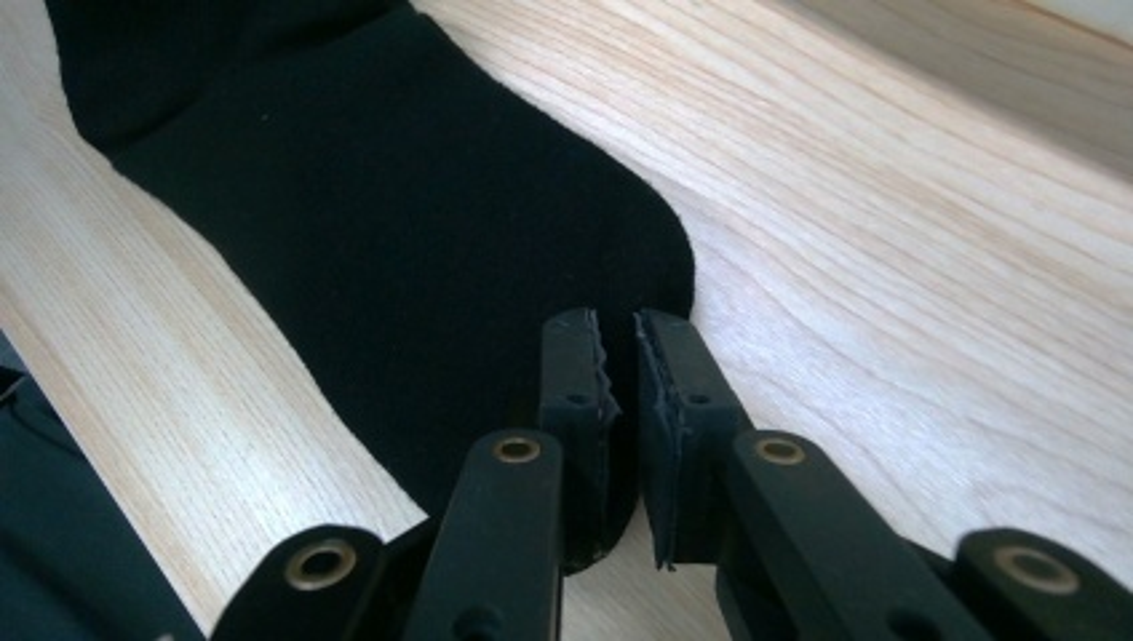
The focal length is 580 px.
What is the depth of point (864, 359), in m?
0.113
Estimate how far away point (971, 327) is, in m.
0.110
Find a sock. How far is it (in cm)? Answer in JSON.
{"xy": [415, 217], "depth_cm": 13.2}
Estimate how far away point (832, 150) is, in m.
0.125
